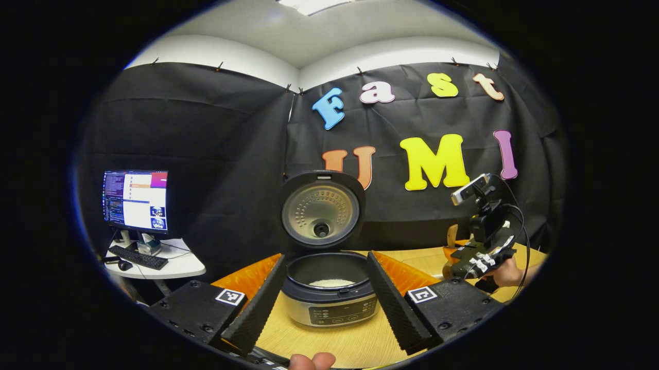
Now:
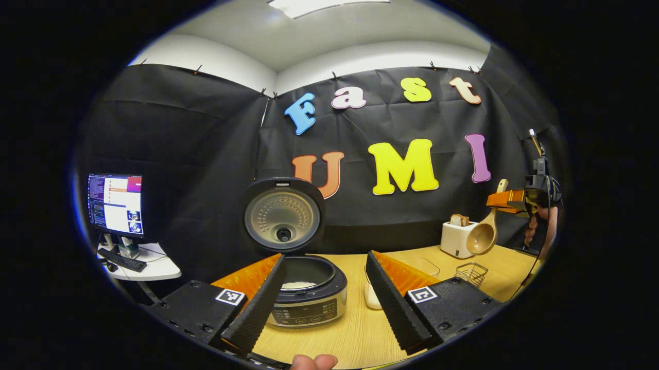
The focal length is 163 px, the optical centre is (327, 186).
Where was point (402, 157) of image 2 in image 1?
[434, 152]
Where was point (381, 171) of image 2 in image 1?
[414, 166]
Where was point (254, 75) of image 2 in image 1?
[275, 71]
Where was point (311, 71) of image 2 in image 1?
[335, 67]
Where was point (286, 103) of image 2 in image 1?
[313, 98]
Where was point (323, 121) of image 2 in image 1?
[352, 115]
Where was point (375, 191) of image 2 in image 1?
[407, 186]
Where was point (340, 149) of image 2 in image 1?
[371, 143]
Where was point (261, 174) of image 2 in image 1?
[291, 169]
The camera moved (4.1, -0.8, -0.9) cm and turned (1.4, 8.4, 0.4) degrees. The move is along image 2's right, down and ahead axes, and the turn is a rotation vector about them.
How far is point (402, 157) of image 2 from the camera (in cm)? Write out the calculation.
Same point in image 1: (434, 152)
Lens distortion: too large to triangulate
Estimated depth ≈ 70.4 cm
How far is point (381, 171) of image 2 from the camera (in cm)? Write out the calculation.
Same point in image 1: (414, 166)
Lens distortion: too large to triangulate
Estimated depth ≈ 74.7 cm
